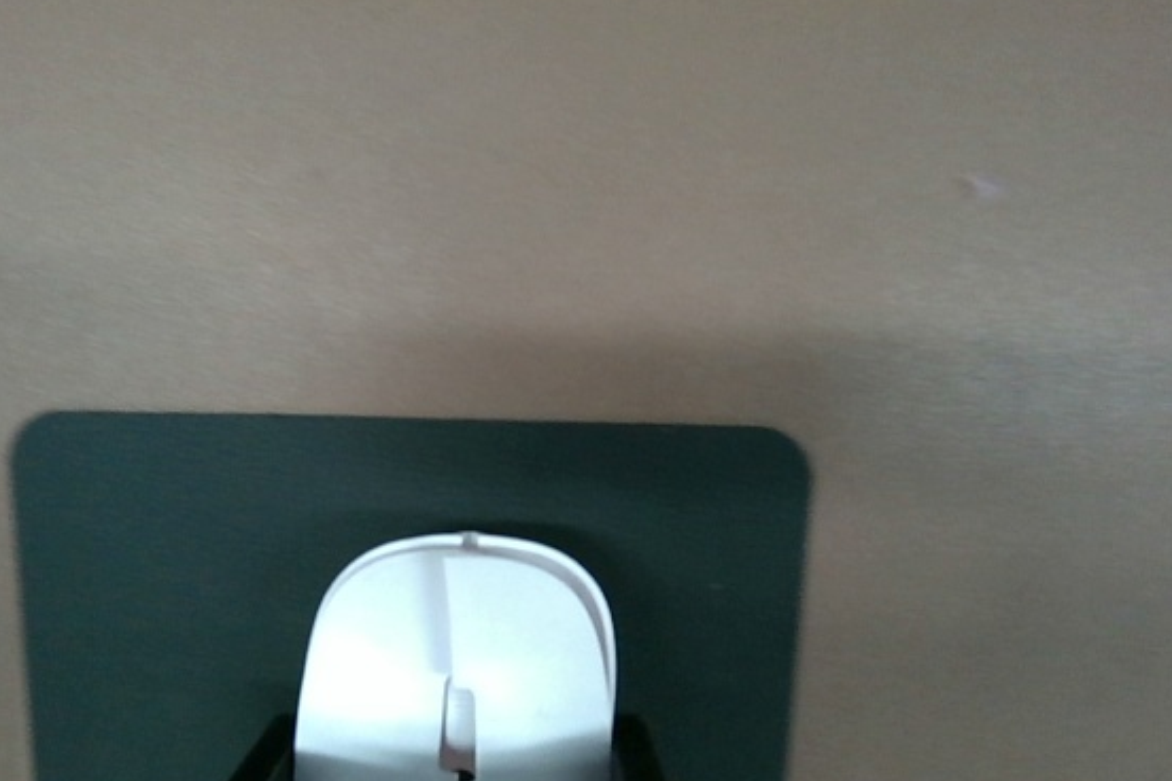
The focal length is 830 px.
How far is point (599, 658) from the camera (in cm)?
14.0
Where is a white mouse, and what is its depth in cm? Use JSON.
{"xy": [455, 699], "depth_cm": 13.7}
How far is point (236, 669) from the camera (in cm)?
17.3
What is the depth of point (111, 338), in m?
0.164
